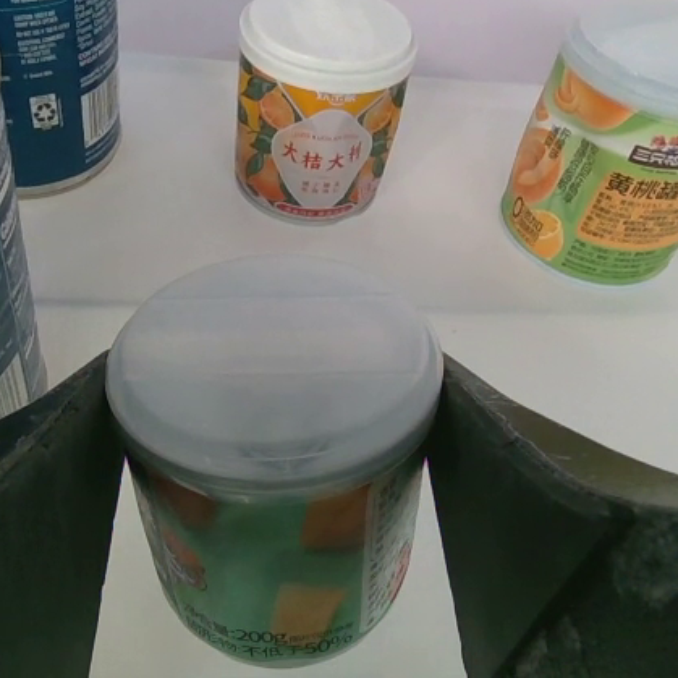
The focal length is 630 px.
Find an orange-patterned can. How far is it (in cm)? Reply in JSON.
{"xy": [329, 50], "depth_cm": 21.8}
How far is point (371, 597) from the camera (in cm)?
13.1
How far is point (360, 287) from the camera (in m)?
0.13
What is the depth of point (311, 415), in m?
0.11
